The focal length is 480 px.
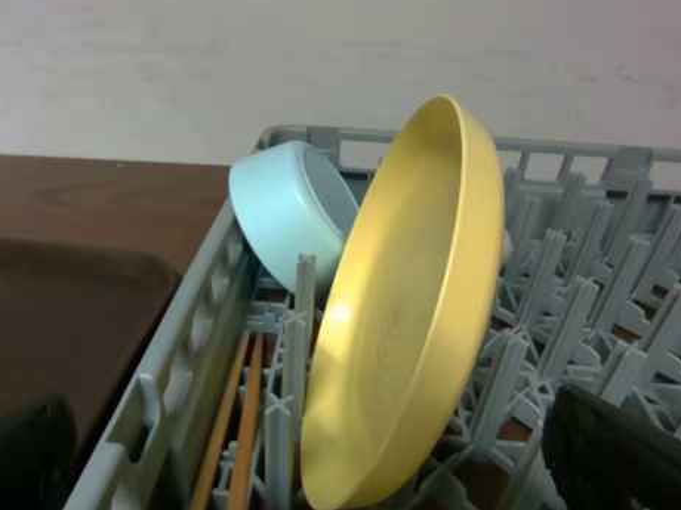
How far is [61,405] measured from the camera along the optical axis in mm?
87

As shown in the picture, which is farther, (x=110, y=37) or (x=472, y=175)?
(x=110, y=37)

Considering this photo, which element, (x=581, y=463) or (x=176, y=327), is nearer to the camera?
(x=581, y=463)

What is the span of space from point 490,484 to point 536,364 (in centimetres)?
9.8

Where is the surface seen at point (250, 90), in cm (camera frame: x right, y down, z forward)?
(-10.6, -19.3, 55.8)

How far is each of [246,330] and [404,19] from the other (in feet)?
1.28

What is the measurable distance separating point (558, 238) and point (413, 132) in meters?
0.14

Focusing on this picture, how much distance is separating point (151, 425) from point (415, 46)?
491mm

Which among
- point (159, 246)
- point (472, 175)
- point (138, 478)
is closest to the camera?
point (472, 175)

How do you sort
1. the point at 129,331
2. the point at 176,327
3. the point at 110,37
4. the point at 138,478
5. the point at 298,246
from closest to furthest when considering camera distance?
1. the point at 138,478
2. the point at 176,327
3. the point at 298,246
4. the point at 129,331
5. the point at 110,37

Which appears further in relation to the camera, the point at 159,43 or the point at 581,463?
the point at 159,43

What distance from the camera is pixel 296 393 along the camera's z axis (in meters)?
0.26

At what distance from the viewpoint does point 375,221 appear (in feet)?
0.97

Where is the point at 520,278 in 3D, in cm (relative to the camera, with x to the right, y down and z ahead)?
(14.9, 2.0, 41.5)

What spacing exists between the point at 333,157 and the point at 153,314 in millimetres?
222

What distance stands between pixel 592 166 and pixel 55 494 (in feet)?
1.71

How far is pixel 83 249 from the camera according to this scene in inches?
15.97

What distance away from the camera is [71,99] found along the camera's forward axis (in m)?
0.56

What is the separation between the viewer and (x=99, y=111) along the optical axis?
56.6 centimetres

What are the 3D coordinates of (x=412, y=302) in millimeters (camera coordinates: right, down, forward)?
(35, 23, 240)

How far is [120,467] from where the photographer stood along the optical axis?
0.16 meters

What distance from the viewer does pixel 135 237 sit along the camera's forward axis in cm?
45.2

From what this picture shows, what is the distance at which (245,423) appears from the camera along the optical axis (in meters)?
0.26
